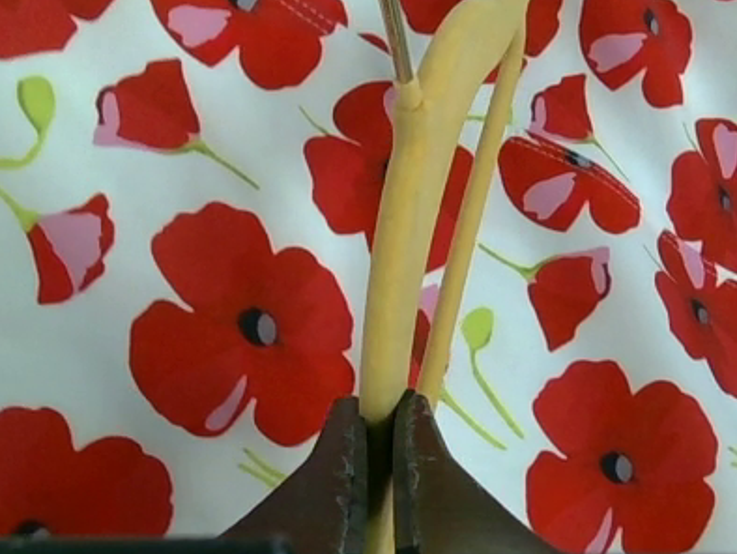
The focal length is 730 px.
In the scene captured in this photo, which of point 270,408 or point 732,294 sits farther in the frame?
point 732,294

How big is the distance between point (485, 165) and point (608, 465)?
112 mm

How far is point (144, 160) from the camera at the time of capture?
8.19 inches

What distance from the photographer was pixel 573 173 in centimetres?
26.5

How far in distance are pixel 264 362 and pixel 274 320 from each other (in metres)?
0.013

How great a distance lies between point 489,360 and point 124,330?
0.376 feet

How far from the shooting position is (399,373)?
13.2 centimetres

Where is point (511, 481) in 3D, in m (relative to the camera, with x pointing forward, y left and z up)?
(0.232, -0.046, -0.067)

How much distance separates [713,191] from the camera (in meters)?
0.294

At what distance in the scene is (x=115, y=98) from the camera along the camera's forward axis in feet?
0.684

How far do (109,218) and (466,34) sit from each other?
10.8cm

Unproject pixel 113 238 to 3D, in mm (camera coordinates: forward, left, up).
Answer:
(200, 70, 10)

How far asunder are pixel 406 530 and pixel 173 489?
130 millimetres

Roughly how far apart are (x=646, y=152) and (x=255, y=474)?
192 mm

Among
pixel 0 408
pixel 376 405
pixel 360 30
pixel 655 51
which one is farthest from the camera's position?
pixel 655 51

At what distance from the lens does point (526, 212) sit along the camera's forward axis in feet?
0.839

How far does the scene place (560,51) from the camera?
273mm

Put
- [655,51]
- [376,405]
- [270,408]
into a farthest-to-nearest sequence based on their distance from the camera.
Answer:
[655,51] > [270,408] > [376,405]

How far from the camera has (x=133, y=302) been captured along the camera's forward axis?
199 millimetres

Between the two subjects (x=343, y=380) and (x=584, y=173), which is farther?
(x=584, y=173)

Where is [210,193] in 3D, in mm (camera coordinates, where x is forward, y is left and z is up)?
(214, 47, 24)

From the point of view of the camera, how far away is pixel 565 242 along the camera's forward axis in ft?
0.850

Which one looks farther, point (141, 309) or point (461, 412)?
point (461, 412)
